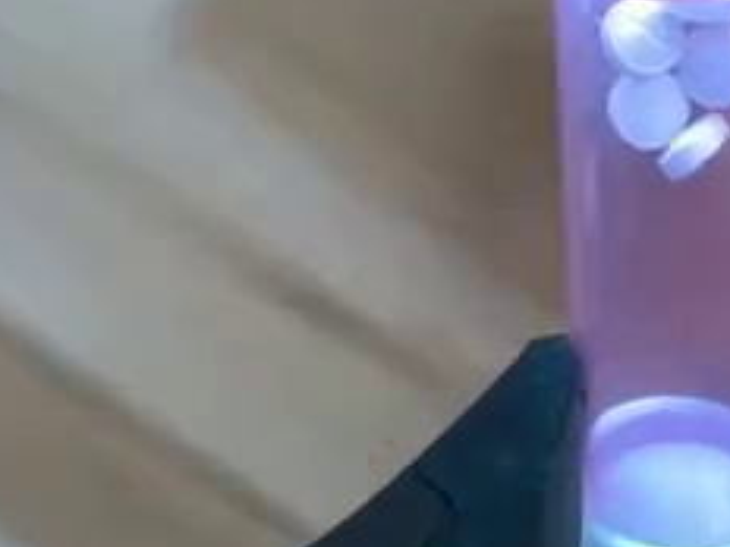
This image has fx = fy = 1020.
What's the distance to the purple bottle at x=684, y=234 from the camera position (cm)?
roughly 9.1 cm
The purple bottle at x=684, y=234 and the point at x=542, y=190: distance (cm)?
roughly 3.0 cm
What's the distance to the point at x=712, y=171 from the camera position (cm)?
roughly 8.9 cm
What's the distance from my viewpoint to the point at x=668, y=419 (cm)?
roughly 9.7 cm
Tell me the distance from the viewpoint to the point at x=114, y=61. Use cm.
roughly 13.5 cm
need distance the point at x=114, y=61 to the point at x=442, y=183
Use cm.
roughly 4.4 cm
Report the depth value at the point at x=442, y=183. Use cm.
roughly 12.4 cm
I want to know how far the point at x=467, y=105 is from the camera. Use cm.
roughly 11.8 cm
